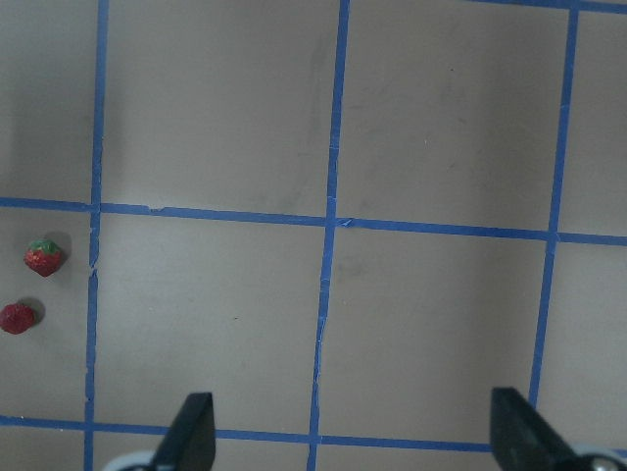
[request] Please report the distance between the lens and the point at (61,381). Measure in cm. Answer in JSON.
[reply] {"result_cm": 48.0}
[request] Estimate the distance between the camera and the point at (423,425). Measure in cm. Answer in JSON.
[reply] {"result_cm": 49.1}
[request] How distant is the point at (467,305) from the point at (420,57), in cm? Answer in JSON.
[reply] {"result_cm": 26.1}
[request] Give me the depth of the point at (174,288). Measure in cm. Answer in JSON.
[reply] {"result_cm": 47.5}
[request] Distance of the point at (13,406) from camera < 24 centimeters? Answer in JSON.
[reply] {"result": false}
